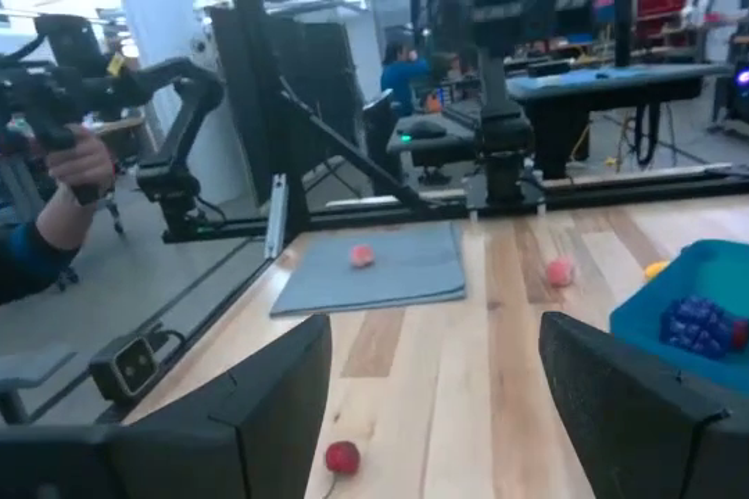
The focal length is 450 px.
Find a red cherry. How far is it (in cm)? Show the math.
Position in the image: (341, 455)
Opposite edges: (325, 458), (359, 458)
Apparent span = 359 - 325 = 34 px
Physical span ≈ 2.3 cm
Distance from the camera = focal length * physical span / apparent span = 450 * 2.3 / 34 = 30.4 cm
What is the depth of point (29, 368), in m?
0.65
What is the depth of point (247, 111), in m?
0.75
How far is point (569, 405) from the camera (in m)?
0.09
